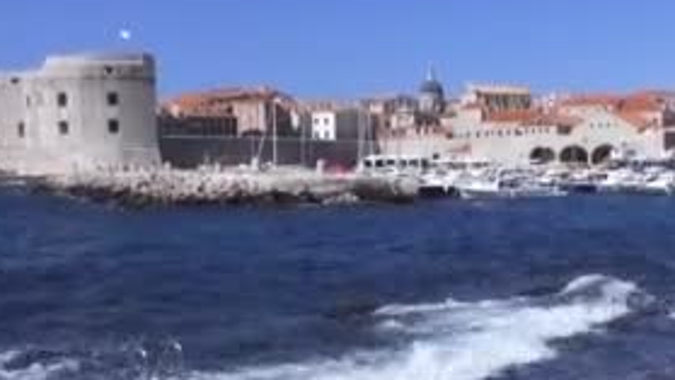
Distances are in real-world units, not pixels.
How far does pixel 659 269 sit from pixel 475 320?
7.83 m

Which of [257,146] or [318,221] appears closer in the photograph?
[318,221]

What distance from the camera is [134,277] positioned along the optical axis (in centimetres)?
2215

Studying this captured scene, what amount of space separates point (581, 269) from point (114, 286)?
8913mm

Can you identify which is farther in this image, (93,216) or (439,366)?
(93,216)

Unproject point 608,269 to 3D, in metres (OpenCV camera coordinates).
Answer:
(5.39, 1.58, 21.67)

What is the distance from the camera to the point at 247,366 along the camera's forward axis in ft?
40.1

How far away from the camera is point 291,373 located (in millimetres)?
11711

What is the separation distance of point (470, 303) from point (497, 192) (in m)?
38.6

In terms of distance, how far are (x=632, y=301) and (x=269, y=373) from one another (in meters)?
7.33

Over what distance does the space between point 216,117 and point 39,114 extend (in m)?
13.5

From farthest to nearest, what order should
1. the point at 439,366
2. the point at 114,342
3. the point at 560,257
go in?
1. the point at 560,257
2. the point at 114,342
3. the point at 439,366

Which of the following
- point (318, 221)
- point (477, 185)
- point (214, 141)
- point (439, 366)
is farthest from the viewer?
point (214, 141)

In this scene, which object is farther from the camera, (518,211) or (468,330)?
(518,211)

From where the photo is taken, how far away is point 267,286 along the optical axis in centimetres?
1976

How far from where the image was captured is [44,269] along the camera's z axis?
23.9 m

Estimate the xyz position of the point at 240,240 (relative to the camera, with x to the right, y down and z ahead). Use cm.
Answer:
(-254, 137, 3014)

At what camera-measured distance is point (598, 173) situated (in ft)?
209

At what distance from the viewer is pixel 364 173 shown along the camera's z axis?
67495 millimetres

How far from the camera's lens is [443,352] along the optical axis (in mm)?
12696

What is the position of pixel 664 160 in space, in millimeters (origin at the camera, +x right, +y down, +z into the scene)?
(22000, -2047, 73201)

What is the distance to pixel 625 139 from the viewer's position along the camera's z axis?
78.2 meters

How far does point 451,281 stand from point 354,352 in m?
7.52
